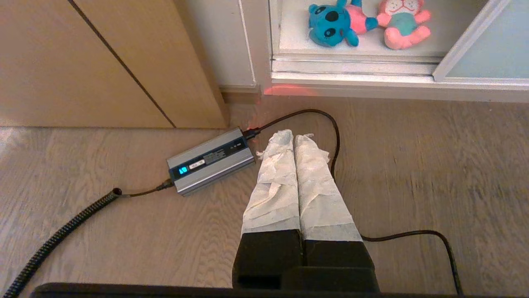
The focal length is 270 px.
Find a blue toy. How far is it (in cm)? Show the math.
Position in the image: (339, 21)
Edges: (308, 23), (377, 22)
Apparent size = sqrt((377 - 308)^2 + (23 - 22)^2) = 69 px
Physical size ≈ 20.0 cm
Depth = focal length * physical size / apparent size = 270 * 20.0 / 69 = 78.3 cm
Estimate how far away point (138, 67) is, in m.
0.567
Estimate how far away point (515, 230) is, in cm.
67.9
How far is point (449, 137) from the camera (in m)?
0.785
